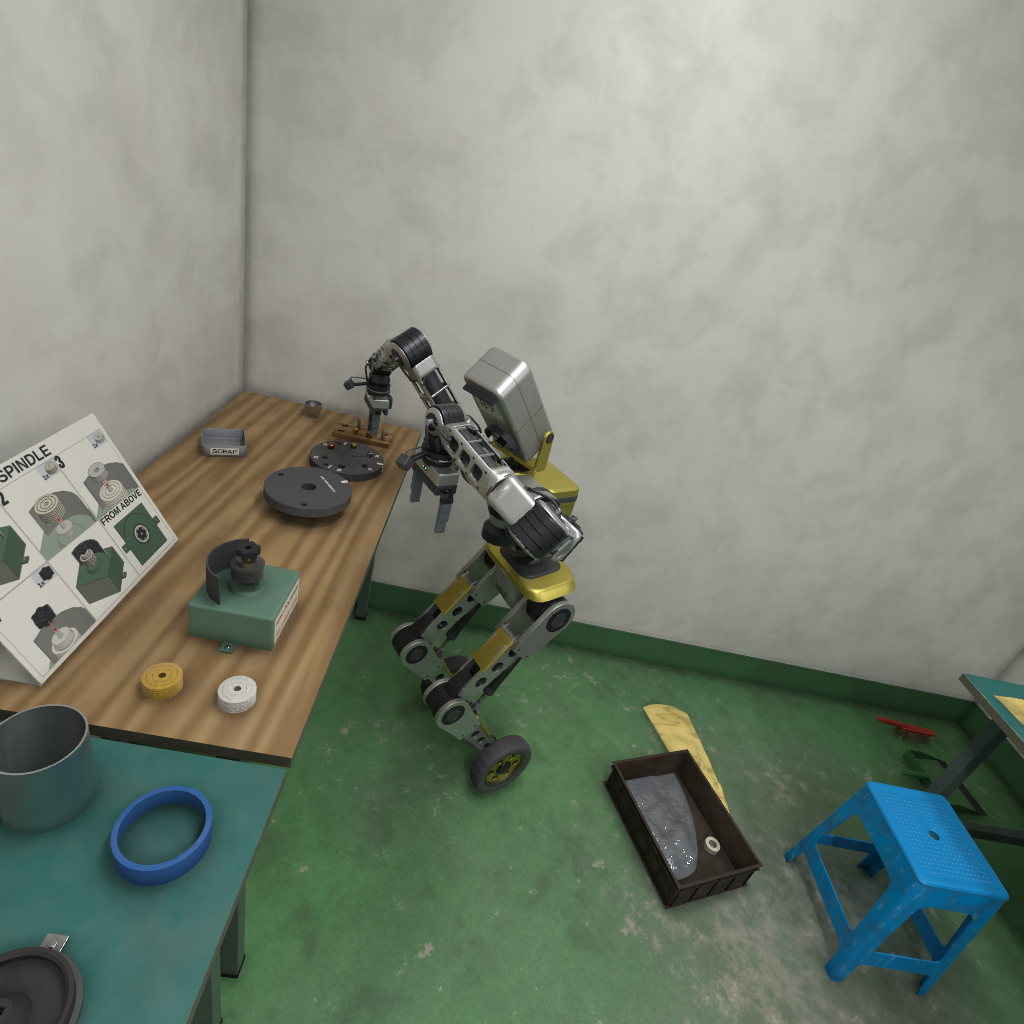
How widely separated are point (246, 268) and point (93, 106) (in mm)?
774

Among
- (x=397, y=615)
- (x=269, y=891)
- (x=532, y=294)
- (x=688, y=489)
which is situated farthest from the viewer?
(x=397, y=615)

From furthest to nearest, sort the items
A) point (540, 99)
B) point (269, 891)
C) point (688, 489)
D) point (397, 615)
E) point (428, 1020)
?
point (397, 615) > point (688, 489) > point (540, 99) > point (269, 891) > point (428, 1020)

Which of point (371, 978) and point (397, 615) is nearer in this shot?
point (371, 978)

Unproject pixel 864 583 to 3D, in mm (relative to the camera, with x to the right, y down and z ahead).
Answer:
(1426, 289, 2398)

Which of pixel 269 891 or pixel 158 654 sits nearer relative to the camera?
pixel 158 654

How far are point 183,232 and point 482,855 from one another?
72.97 inches

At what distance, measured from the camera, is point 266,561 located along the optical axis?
1300mm

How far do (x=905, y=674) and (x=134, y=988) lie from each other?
2.949 meters

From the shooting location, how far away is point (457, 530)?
2.309 metres

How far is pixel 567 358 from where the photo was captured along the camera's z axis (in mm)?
1966

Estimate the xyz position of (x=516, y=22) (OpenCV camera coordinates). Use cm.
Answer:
(1.2, -126.7, 153.5)

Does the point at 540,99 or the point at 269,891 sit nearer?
the point at 269,891

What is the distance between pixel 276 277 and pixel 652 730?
6.816ft

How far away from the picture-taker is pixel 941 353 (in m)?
1.935

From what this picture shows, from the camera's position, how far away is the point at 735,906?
1771 millimetres

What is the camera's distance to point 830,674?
103.85 inches

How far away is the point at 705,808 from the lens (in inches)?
78.62

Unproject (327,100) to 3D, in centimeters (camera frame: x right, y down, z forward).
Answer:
(-50.6, -112.8, 162.6)

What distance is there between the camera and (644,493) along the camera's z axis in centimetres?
221.2

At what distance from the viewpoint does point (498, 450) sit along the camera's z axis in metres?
1.506

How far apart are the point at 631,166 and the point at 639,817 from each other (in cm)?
194.1

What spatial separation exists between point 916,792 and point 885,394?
124.8cm
